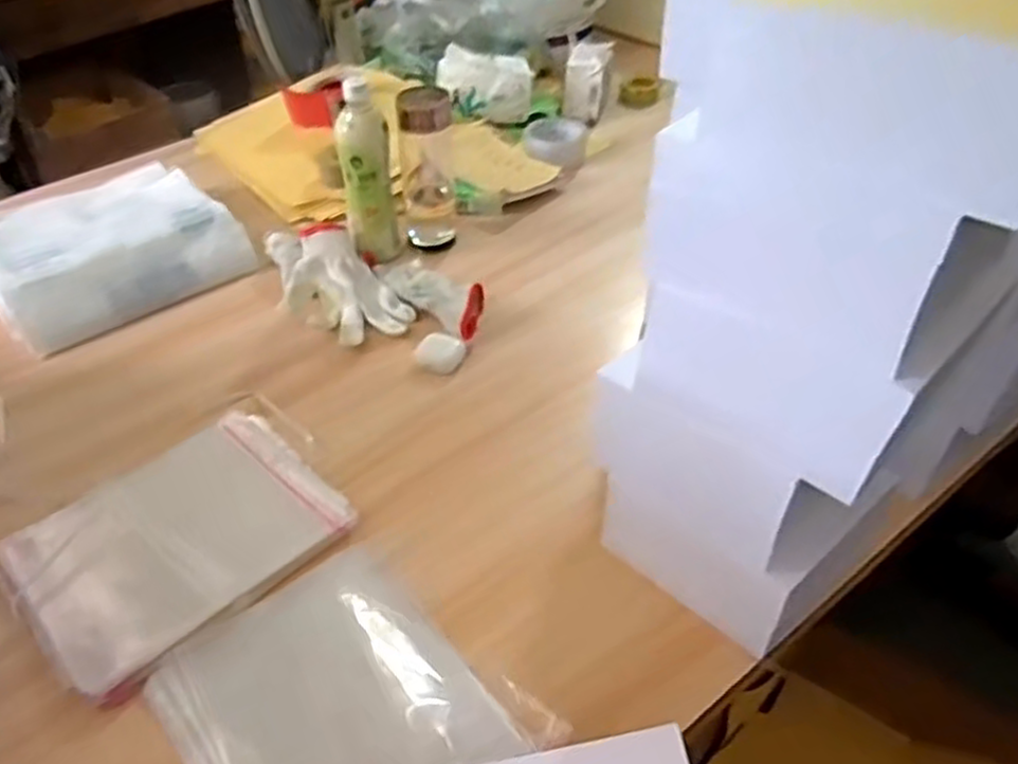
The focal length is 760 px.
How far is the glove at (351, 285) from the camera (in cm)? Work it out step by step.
Edge pixels: (271, 233), (365, 340)
True size: about 17.1 cm
Size in pixels = sqrt((365 - 271)^2 + (340 - 233)^2) = 142 px
Distance from the camera = focal length * true size / size in pixels = 760 * 17.1 / 142 = 91.5 cm
